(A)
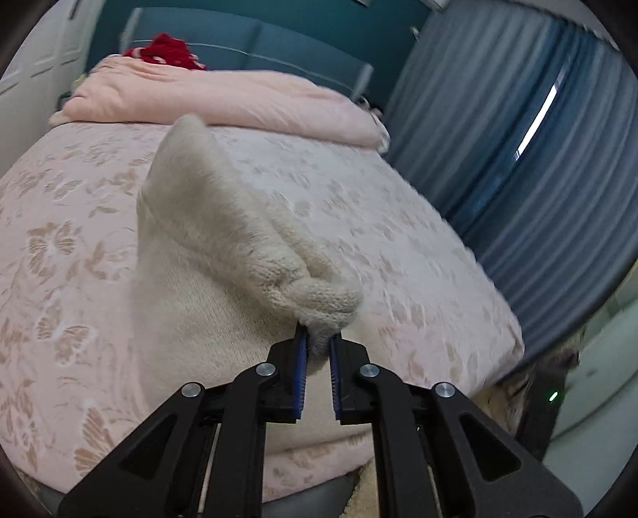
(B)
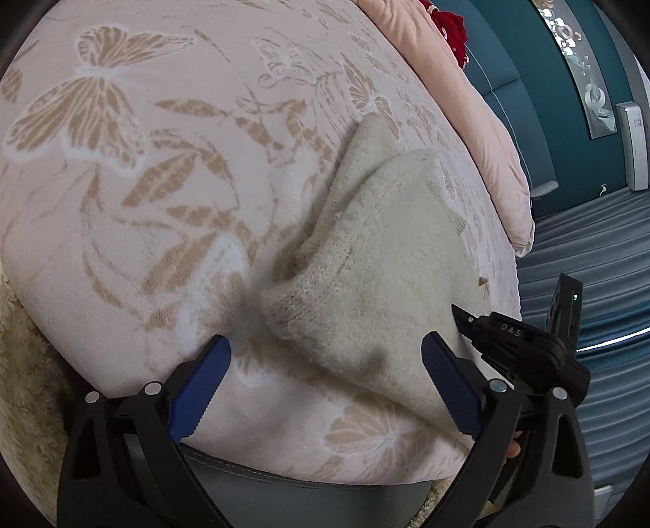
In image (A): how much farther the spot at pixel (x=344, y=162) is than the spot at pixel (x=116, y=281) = 32.3 inches
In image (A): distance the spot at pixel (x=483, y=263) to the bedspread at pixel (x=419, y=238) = 32.2 inches
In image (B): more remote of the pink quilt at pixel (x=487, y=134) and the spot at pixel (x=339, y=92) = the pink quilt at pixel (x=487, y=134)
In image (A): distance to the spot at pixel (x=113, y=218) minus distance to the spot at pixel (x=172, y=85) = -12.1 inches
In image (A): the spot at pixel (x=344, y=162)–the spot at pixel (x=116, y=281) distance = 41.1 inches
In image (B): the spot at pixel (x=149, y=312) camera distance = 3.2 inches
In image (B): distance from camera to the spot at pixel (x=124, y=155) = 3.1 inches
